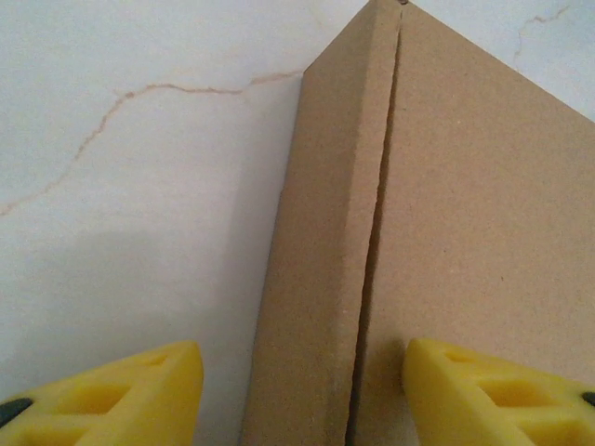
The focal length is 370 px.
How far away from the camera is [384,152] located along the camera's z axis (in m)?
0.100

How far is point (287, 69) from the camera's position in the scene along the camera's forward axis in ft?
0.470

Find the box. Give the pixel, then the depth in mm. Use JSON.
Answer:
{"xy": [464, 203], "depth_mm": 111}

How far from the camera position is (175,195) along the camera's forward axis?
119 mm

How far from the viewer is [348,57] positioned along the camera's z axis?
112mm

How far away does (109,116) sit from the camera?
0.112 meters

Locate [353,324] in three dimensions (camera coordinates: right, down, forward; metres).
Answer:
(0.014, 0.025, 0.089)

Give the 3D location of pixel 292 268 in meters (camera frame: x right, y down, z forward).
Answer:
(-0.002, 0.014, 0.114)

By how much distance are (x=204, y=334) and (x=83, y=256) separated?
44 millimetres

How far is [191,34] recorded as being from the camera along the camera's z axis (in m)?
0.127

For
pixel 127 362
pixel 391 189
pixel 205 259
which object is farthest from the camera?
pixel 205 259

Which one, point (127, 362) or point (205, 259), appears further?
point (205, 259)

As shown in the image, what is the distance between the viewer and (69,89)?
10.8cm

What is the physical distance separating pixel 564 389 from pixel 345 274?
0.155ft

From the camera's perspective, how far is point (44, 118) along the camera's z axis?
0.104 m

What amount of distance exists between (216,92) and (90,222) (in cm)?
6.0

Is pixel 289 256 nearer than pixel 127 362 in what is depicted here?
No

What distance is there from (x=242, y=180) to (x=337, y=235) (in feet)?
0.165
